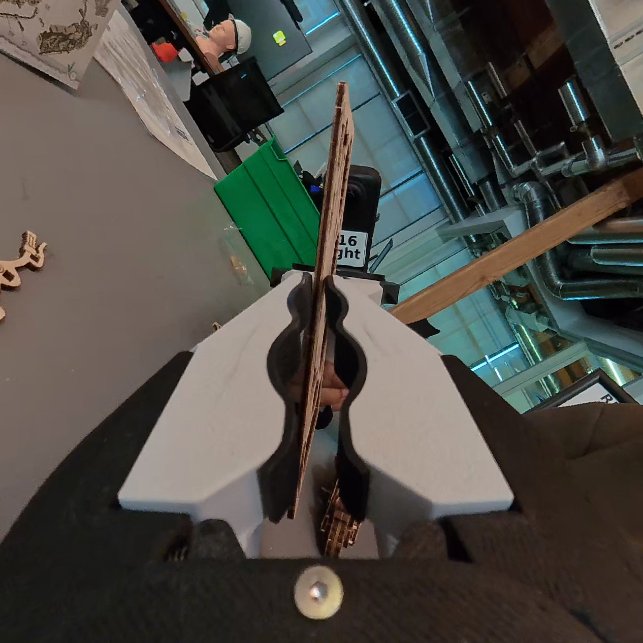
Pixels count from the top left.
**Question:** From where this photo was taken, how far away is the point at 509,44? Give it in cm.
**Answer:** The point at 509,44 sits about 384.3cm away.

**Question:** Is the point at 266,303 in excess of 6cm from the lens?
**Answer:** Yes.

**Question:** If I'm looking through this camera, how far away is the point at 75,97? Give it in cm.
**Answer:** Depth: 27.7cm.

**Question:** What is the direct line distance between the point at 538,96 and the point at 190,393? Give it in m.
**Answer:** They're about 4.722m apart.

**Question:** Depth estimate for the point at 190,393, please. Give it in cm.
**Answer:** The camera is 8.4cm from the point at 190,393.

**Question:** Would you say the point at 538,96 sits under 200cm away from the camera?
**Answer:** No.

